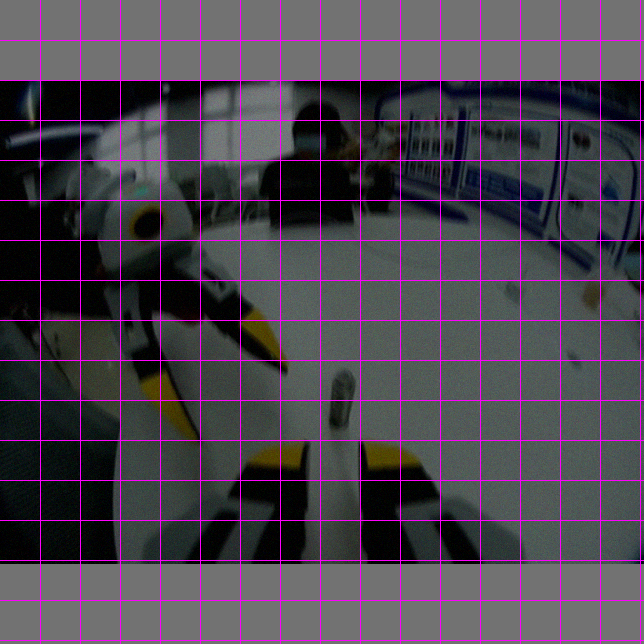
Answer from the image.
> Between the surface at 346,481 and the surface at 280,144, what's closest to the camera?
The surface at 346,481.
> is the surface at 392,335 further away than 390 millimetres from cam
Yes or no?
No.
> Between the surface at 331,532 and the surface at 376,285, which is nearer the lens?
The surface at 331,532.
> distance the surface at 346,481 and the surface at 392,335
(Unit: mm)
Approx. 171 millimetres.
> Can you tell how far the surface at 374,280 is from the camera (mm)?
Approx. 370 millimetres.
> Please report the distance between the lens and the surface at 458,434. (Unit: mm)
Approx. 168 millimetres.
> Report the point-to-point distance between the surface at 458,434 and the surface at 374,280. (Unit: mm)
Approx. 261 millimetres.
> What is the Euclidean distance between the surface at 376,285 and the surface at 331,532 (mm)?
Approx. 322 millimetres.
